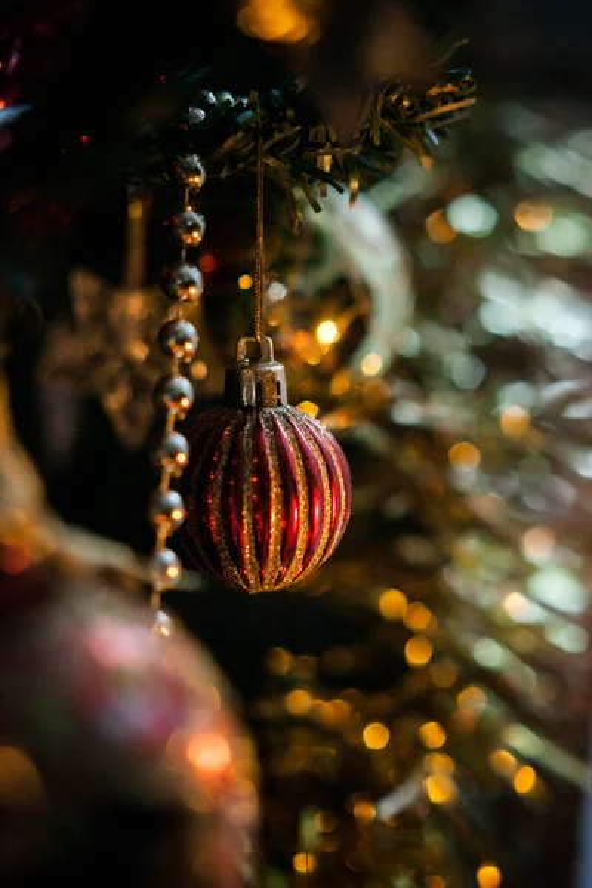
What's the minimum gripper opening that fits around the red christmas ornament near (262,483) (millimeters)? 34
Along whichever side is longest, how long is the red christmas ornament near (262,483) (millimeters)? 51
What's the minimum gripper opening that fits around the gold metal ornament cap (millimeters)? 12
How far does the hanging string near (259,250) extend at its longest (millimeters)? 45
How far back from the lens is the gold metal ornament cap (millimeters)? 257
